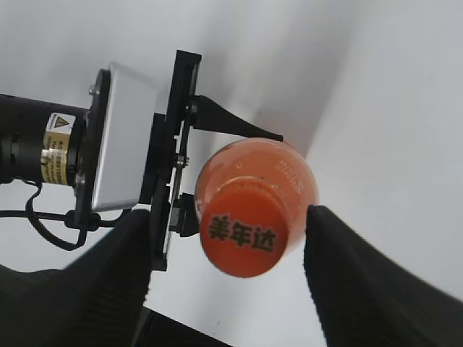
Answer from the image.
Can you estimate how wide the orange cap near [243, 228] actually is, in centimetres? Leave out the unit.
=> 2.8
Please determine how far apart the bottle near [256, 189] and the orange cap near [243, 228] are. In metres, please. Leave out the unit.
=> 0.013
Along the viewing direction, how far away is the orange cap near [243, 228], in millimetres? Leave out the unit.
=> 112
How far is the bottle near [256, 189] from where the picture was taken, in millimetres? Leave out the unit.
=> 114
